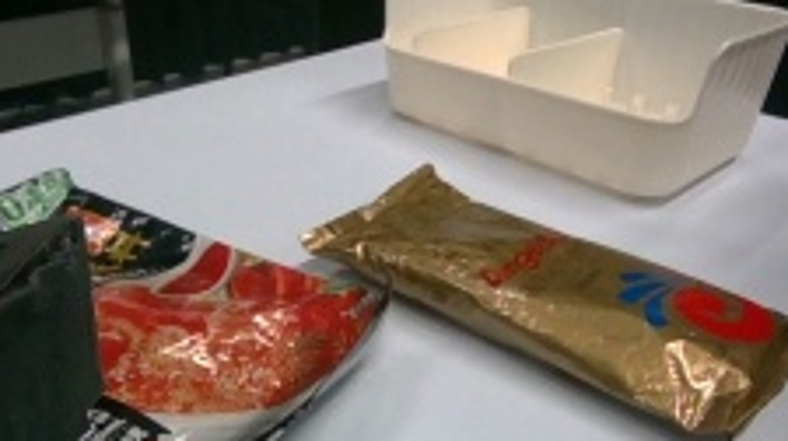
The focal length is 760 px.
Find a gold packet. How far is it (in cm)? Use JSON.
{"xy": [674, 344], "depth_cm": 27.2}
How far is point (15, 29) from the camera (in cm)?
172.4
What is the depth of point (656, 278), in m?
0.309
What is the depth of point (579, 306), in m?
0.292
